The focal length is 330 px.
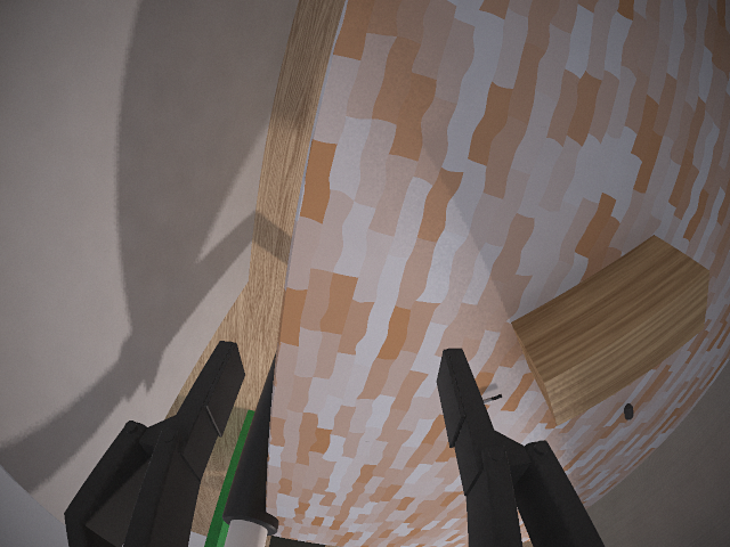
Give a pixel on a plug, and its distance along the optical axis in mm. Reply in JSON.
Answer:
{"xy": [629, 411], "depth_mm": 266}

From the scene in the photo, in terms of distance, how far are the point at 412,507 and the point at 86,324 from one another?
497mm

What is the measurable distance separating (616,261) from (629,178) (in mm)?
62

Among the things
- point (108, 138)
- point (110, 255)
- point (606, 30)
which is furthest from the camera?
point (110, 255)

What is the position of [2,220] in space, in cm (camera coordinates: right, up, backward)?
(-32.5, 4.8, -16.5)

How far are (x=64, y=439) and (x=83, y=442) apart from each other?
51 mm

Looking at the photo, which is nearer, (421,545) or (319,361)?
(319,361)

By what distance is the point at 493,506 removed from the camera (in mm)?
64

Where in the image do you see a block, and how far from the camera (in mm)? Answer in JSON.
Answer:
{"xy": [614, 326], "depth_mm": 160}

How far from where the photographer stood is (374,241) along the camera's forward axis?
0.196m

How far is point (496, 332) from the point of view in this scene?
0.226 m

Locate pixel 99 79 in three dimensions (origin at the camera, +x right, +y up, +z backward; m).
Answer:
(-0.294, 0.215, -0.237)

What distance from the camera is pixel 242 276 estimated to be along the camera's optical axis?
1093mm

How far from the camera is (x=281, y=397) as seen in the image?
261 millimetres

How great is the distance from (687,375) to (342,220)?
1.496 ft

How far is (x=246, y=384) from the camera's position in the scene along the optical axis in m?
1.447

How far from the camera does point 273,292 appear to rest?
3.973ft

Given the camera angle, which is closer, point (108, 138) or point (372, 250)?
point (372, 250)

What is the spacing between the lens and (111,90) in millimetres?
264
